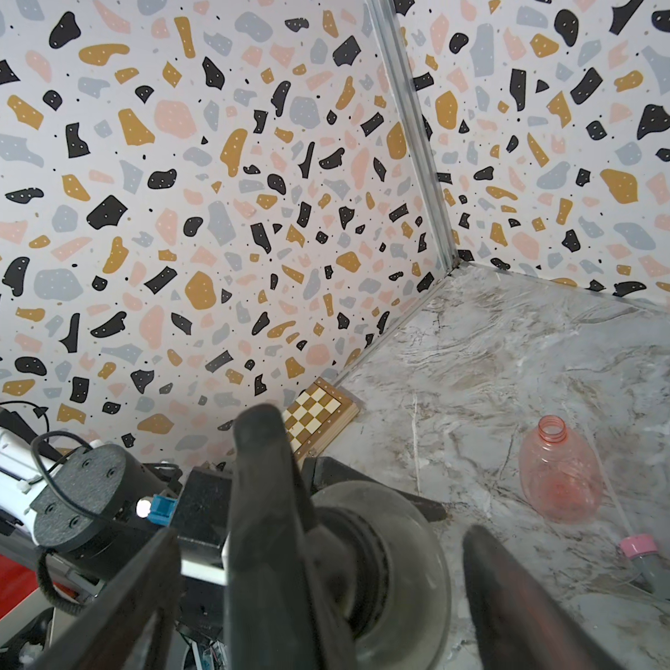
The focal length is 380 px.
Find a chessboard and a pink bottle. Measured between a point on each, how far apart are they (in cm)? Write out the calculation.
Chessboard: pixel (320, 412), depth ~ 72.4 cm
Pink bottle: pixel (559, 462), depth ~ 41.0 cm
Difference across the image ~ 26.2 cm
Depth difference = 72.4 - 41.0 = 31.4 cm
Distance = sqrt(difference across the image**2 + depth difference**2) = sqrt(26.2**2 + 31.4**2) = 40.9 cm
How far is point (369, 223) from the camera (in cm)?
82.8
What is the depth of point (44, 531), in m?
0.24
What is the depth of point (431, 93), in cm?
72.3
